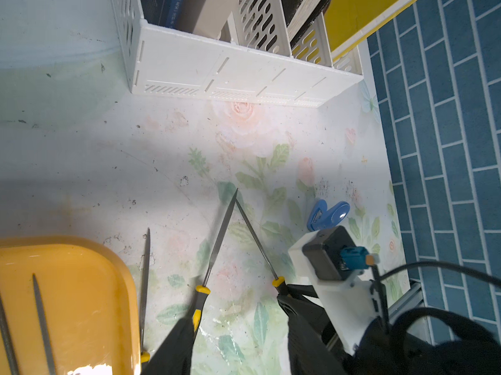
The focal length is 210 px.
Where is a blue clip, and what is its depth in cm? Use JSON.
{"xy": [327, 214], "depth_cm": 34.1}
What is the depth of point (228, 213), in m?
0.285
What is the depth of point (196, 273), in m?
0.252
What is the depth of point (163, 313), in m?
0.228
